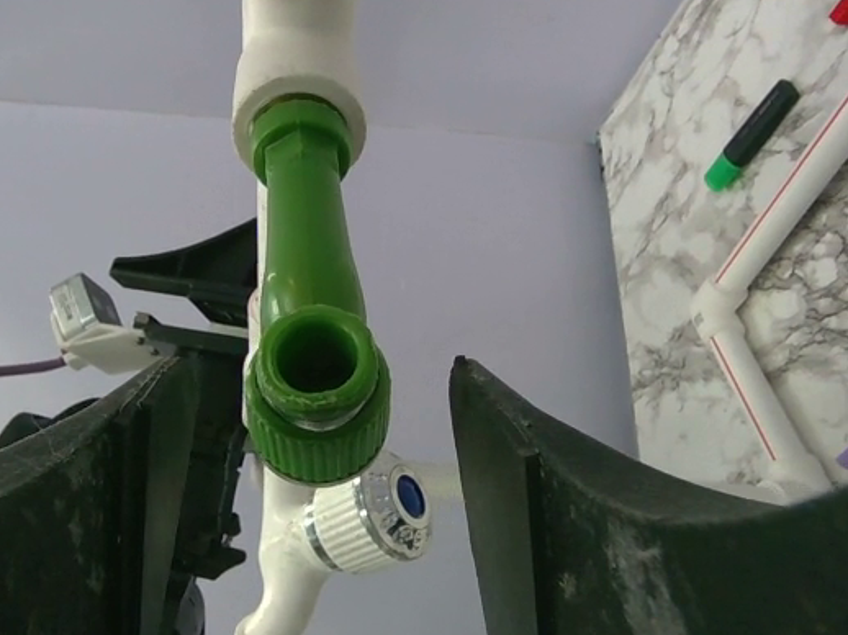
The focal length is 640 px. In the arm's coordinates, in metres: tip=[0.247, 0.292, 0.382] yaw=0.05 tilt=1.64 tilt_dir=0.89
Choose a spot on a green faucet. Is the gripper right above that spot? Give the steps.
Green faucet: pixel (316, 378)
Going straight down, the gripper lands: right of the image
Gap right in the image ≈ 0.008 m (measured parallel to the ground, though from here the point appears left of the landing spot)
Gap up in the image ≈ -0.033 m
Image right, in the arm's axes = (cos(yaw), sin(yaw)) = (cos(0.05), sin(0.05)) = (0.999, 0.050)
Image up, in the arm's axes = (-sin(yaw), cos(yaw)) = (-0.050, 0.999)
Move = gap right × image right + gap up × image up = 0.008 × (0.999, 0.050) + (-0.033) × (-0.050, 0.999) = (0.010, -0.033) m
Target = tip + move = (0.247, 0.292) + (0.010, -0.033) = (0.257, 0.259) m
Length of the move = √(0.010² + (-0.033)²) = 0.034 m
Lined up (within 0.02 m)? 0.034 ≥ 0.02, so no
